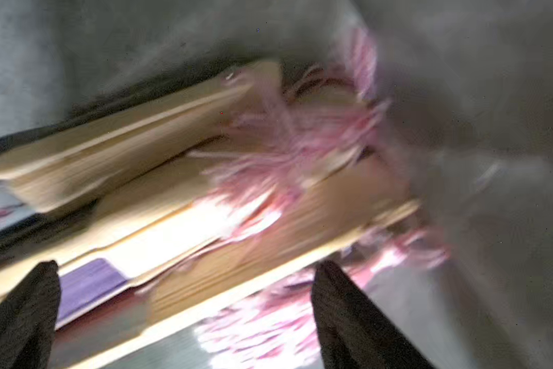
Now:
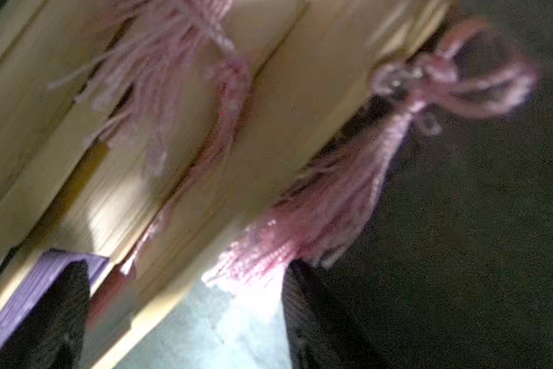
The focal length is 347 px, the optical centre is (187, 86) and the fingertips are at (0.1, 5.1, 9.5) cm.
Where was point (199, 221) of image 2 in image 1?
[217, 277]
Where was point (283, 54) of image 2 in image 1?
[315, 194]
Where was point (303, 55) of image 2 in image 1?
[327, 199]
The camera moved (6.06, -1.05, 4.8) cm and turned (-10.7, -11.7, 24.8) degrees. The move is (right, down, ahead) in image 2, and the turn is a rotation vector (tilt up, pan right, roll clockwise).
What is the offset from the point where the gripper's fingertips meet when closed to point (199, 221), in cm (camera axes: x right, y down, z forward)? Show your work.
Match in image 1: (217, 277)
Lens distortion: small
Corrected for the turn = (217, 277) rotated by (10.7, 11.7, -24.8) degrees = (348, 166)
Shift in x = 348 - 199 = 149 px
Pixels from centre = 348 - 187 = 161 px
Depth = (focal length * move right - pixels from centre * move ahead) / shift = (347 * 6.06 - 161 * 4.8) / 149 = (2102.82 - 772.8) / 149 = 1330.02 / 149 = 8.9 cm
Right of the camera: about 0.3 cm
Down from the camera: about 3.2 cm
From the fingertips = (right, down, depth) - fingertips = (0.3, 3.2, 8.9) - (0.1, 5.1, 9.5) = (0.2, -1.9, -0.6) cm
If I closed now, would that point be between the fingertips? no
